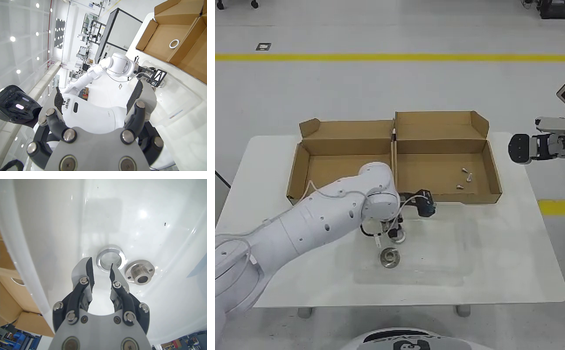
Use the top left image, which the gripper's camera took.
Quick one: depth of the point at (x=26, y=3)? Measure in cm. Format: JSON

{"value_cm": 281.9}

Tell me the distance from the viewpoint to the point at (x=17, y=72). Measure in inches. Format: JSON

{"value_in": 138.0}

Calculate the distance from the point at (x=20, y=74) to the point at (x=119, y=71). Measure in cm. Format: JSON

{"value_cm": 522.5}

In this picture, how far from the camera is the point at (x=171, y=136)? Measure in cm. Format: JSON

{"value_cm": 31.1}

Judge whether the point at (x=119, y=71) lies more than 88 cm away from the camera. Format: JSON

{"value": false}

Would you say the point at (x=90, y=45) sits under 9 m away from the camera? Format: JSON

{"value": true}

